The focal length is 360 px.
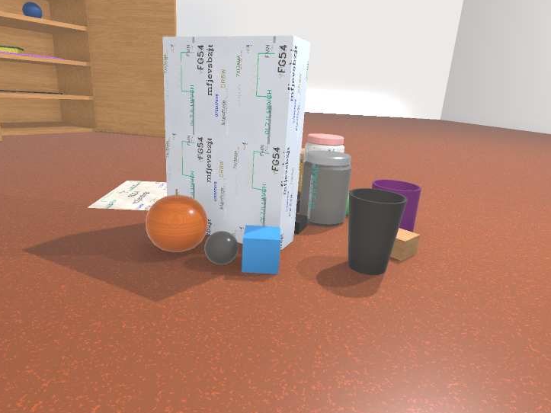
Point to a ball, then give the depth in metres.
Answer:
[221,248], 0.441 metres

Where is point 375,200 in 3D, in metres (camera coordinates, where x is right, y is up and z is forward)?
(0.135, 0.008, 0.492)

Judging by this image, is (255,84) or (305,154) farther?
(305,154)

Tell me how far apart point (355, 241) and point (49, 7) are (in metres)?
1.915

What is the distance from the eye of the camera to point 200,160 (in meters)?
0.528

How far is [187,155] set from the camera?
537mm

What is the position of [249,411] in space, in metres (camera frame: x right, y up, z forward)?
(-0.018, -0.143, 0.253)

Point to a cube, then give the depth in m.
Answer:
(261, 249), 0.439 m

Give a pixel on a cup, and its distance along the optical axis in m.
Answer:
(373, 228), 0.438 m

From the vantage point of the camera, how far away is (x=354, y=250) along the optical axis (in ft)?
1.520

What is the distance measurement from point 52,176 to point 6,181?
0.292 ft

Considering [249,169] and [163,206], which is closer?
[163,206]

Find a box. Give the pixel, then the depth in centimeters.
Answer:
(236, 127), 48.9 centimeters

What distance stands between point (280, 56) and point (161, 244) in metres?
0.276

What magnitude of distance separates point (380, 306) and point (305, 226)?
236 mm

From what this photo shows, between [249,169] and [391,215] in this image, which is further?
[249,169]

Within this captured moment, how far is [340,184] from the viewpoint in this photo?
604mm

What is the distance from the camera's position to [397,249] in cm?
51.3

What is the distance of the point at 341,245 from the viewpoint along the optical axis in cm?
55.0

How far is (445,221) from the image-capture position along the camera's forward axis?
0.698m

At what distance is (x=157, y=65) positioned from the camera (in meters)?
1.504
